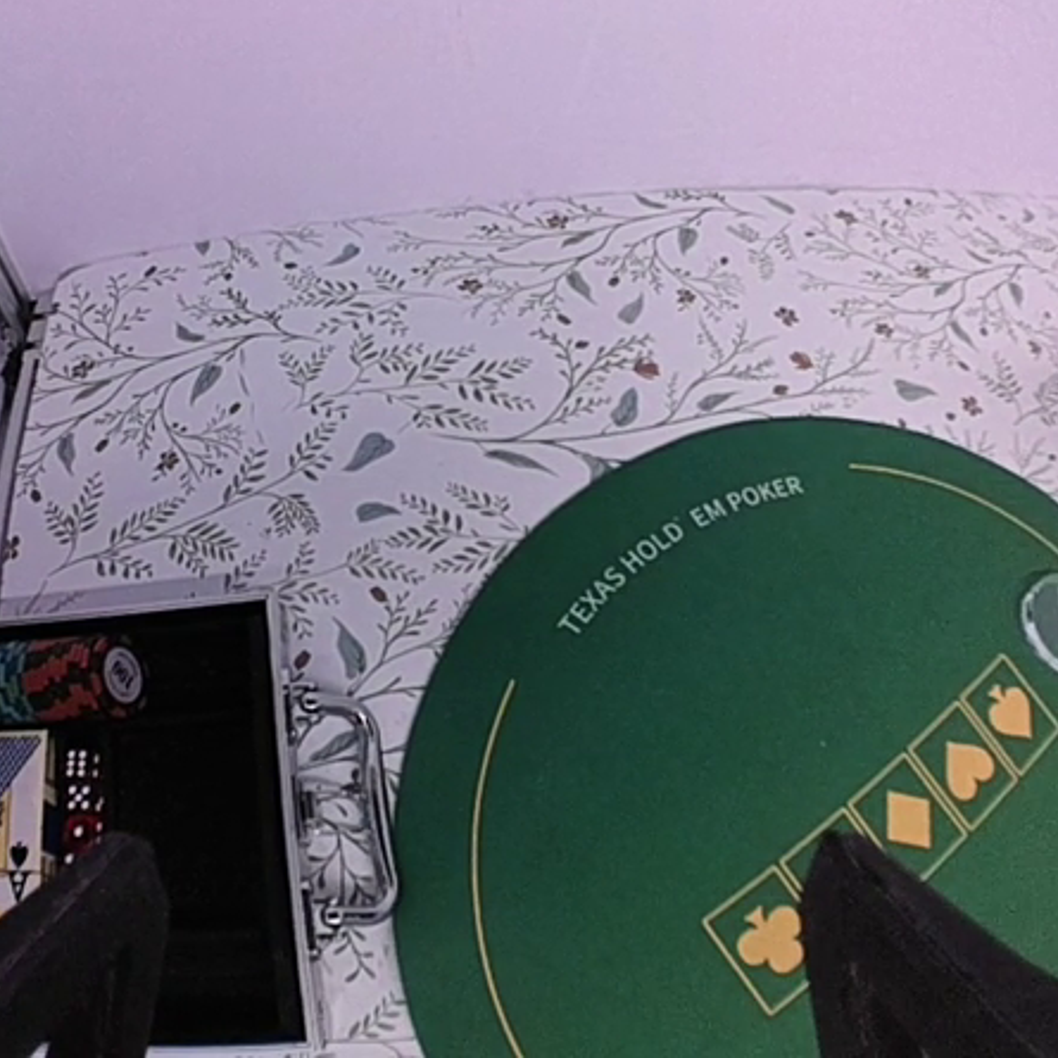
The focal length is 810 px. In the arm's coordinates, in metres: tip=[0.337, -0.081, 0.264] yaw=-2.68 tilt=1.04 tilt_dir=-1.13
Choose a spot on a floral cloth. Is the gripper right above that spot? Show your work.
Floral cloth: at (331, 414)
Going straight down, the gripper lands at: (467, 940)
Error right in the image ≈ -0.079 m
Error up in the image ≈ 0.278 m
Image right, in the arm's axes = (cos(yaw), sin(yaw)) = (cos(-2.68), sin(-2.68)) = (-0.895, -0.445)
Image up, in the arm's axes = (-sin(yaw), cos(yaw)) = (0.445, -0.895)
Move = error right × image right + error up × image up = -0.079 × (-0.895, -0.445) + 0.278 × (0.445, -0.895) = (0.194, -0.214) m
Goal = tip + move = (0.337, -0.081) + (0.194, -0.214) = (0.531, -0.295) m
Distance to move = √(0.194² + (-0.214)²) = 0.289 m
Lined up (within 0.02 m)? 0.289 ≥ 0.02, so no
